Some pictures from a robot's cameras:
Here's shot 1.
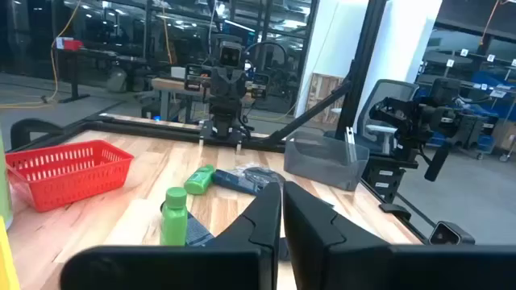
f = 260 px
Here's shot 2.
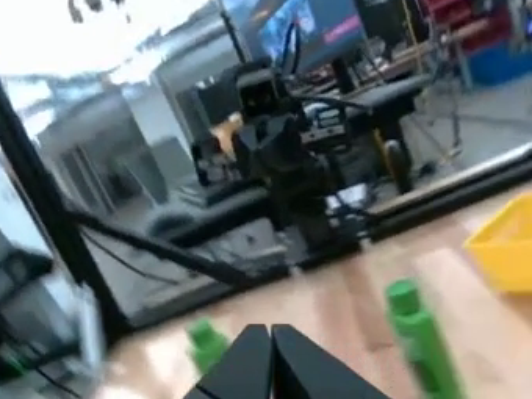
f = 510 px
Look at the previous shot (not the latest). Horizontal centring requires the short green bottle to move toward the right.
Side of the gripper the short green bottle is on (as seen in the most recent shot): right
